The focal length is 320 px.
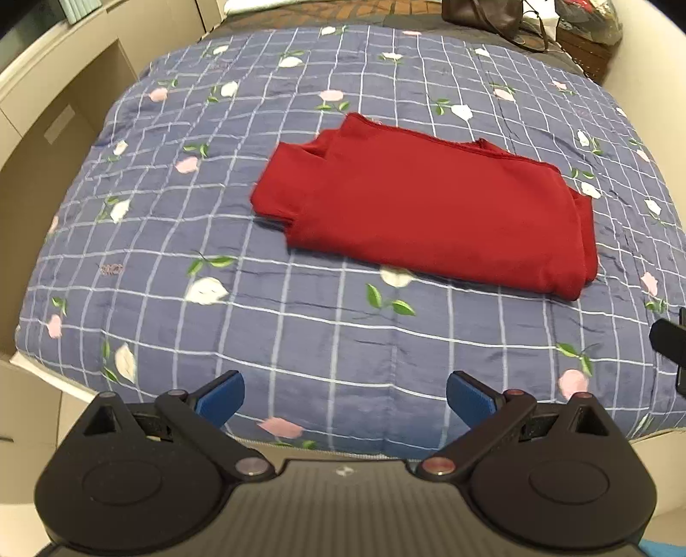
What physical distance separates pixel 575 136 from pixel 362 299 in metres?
0.617

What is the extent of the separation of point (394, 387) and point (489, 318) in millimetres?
147

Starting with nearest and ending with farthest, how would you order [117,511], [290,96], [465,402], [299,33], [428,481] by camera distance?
1. [117,511]
2. [428,481]
3. [465,402]
4. [290,96]
5. [299,33]

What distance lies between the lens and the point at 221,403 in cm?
11.0

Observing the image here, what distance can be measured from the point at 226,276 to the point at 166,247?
12.5 centimetres

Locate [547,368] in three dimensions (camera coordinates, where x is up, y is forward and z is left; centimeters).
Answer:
(-9.0, 34.0, -25.6)

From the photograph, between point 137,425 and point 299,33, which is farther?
point 299,33

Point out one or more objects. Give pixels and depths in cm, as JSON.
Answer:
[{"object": "blue checked quilt", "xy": [300, 334], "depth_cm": 37.7}]

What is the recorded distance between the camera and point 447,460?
62mm

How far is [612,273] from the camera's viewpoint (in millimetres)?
385

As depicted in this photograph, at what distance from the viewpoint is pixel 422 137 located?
0.477m

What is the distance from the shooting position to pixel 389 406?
0.348 meters

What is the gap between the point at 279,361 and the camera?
1.203 ft

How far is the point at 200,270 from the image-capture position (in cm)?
41.5

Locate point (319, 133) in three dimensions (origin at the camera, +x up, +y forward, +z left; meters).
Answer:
(0.290, 0.514, 0.047)

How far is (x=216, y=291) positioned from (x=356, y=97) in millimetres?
463

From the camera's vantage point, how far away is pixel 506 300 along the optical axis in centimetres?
37.9

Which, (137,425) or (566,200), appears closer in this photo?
(137,425)
